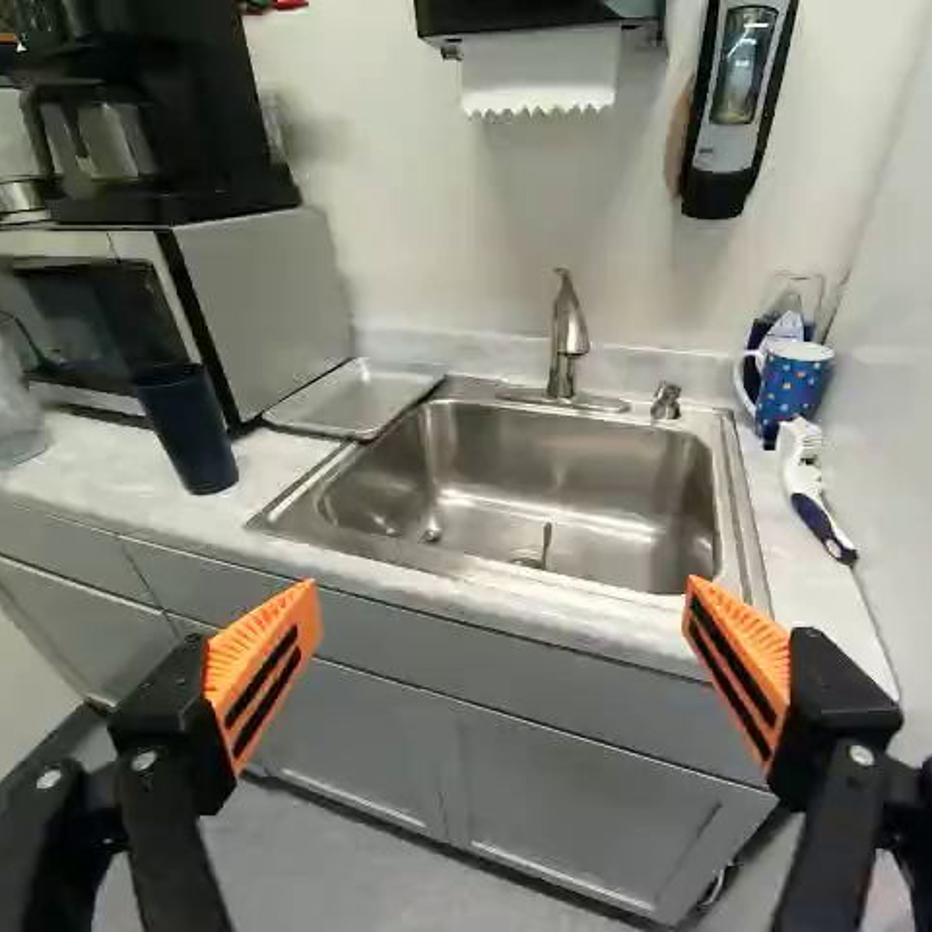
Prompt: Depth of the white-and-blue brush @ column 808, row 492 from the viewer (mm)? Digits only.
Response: 615

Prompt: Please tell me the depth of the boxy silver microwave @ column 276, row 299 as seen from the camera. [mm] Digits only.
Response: 791

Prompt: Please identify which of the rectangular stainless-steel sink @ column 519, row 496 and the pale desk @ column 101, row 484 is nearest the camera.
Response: pale desk

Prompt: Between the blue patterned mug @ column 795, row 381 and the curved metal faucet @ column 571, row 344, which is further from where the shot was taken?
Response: curved metal faucet

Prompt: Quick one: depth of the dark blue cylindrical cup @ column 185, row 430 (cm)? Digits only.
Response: 58.7

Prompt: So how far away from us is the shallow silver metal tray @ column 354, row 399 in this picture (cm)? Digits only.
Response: 91.7

